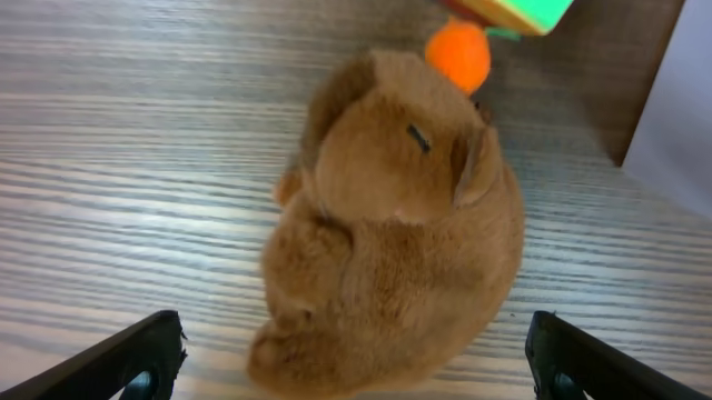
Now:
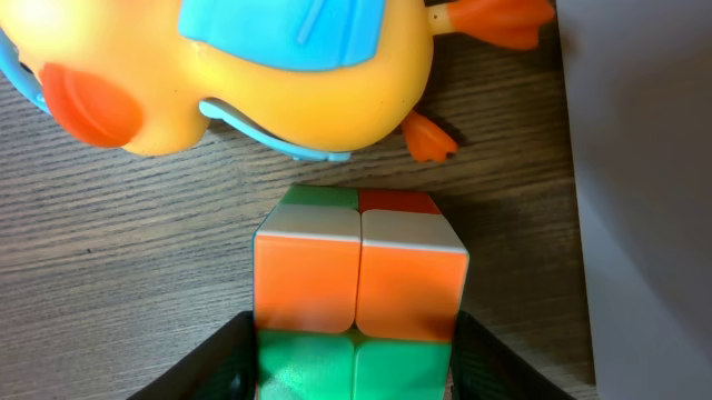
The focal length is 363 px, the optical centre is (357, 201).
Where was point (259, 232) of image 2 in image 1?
out of view
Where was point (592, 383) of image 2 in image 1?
[619, 162]
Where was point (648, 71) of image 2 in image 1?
out of view
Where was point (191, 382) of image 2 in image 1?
on the gripper
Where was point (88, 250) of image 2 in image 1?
out of view
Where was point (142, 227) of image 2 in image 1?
out of view
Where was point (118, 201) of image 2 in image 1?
out of view
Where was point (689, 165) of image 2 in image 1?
out of view
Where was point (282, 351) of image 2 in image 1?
out of view
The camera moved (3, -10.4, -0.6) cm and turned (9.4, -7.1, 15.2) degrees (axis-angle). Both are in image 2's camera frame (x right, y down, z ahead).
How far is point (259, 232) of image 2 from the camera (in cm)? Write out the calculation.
Same point in image 1: out of view, so can't triangulate
Depth by eye ~ 8.2 cm
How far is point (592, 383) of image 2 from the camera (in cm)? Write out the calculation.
Same point in image 1: (619, 162)
Lens distortion: small
Corrected for the turn = (619, 162) rotated by (-9.4, 7.1, -15.2) degrees = (674, 141)
Disparity in y = 141 - 383 = -242 px
Pixels from centre = 141 - 201 = -60 px
Depth = (focal length * move down - pixels from centre * move ahead) / disparity = (363 * (-10.4) - (-60) * (-0.6)) / (-242) = (-3775.2 - 36) / (-242) = -3811.2 / (-242) = 15.7 cm
